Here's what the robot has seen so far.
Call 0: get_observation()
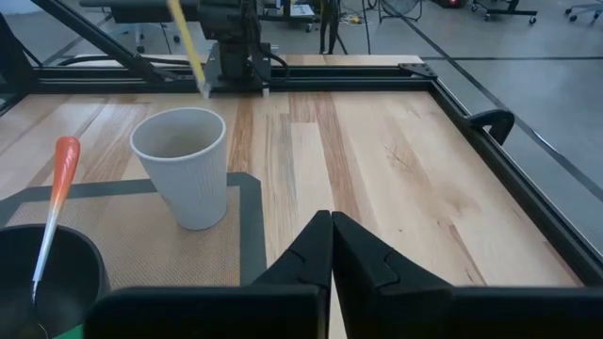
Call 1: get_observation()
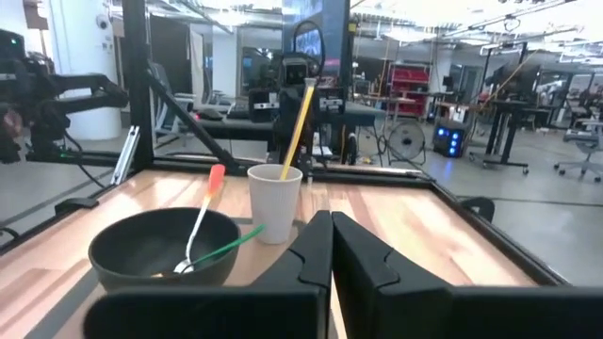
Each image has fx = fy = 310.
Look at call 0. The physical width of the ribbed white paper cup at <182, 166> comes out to 0.068 m.
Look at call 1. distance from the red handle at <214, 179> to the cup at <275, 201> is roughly 0.090 m
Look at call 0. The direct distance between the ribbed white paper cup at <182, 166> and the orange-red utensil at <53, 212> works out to 0.098 m.
